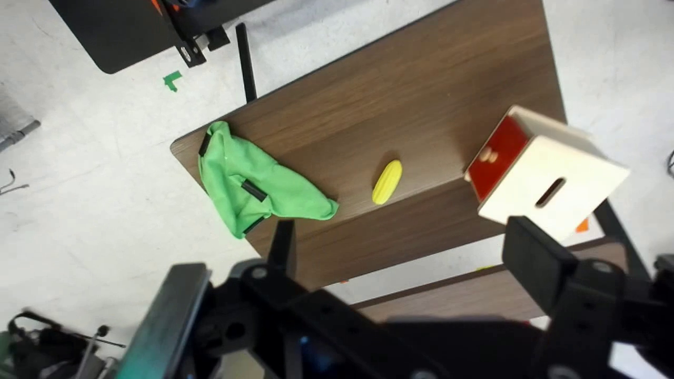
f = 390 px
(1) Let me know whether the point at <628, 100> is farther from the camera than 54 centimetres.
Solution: Yes.
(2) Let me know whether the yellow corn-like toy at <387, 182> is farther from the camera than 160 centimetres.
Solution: No.
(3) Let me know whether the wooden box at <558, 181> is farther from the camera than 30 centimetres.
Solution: Yes.
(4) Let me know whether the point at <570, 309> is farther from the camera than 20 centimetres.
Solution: No.
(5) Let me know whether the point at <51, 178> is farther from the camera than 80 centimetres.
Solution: Yes.
